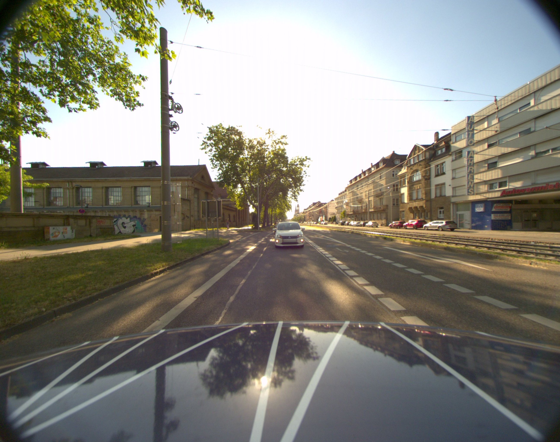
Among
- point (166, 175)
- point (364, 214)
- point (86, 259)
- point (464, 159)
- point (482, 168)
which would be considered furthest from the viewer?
point (364, 214)

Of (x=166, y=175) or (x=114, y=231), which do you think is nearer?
(x=166, y=175)

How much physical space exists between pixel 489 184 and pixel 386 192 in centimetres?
2568

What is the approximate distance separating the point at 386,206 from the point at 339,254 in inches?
1924

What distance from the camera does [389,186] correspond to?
2008 inches

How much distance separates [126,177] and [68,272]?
30.2m

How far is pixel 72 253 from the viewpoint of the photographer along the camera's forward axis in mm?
9041

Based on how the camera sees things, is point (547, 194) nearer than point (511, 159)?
Yes

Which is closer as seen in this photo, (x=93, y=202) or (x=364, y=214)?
(x=93, y=202)

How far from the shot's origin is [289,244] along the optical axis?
10.5 metres

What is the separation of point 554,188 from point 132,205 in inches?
1972

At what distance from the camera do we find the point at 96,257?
26.2 feet

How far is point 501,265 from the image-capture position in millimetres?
6258

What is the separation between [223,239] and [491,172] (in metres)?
33.6

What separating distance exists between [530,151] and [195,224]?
4241cm

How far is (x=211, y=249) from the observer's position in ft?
34.4

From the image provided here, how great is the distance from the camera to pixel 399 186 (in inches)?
2005

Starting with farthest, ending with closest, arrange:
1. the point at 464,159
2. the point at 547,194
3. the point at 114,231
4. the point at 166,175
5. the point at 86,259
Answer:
the point at 464,159, the point at 547,194, the point at 114,231, the point at 166,175, the point at 86,259

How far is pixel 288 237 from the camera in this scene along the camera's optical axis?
33.9 ft

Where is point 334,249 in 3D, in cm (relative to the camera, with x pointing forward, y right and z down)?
(1074, 293, 144)

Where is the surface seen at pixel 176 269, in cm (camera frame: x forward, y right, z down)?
(691, -369, 163)

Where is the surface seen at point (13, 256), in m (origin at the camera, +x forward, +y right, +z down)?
(8.05, -10.97, 1.36)

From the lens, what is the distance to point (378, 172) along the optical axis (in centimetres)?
5536
